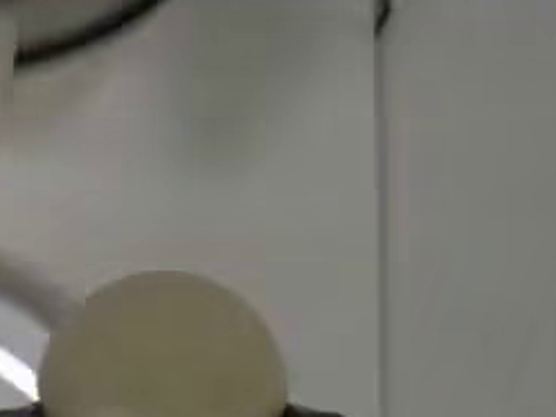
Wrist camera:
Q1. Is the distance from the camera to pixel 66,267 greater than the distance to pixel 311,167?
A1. Nope

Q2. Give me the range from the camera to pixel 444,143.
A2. Around 577 mm.

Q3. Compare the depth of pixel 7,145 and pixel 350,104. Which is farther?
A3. Pixel 350,104 is farther.

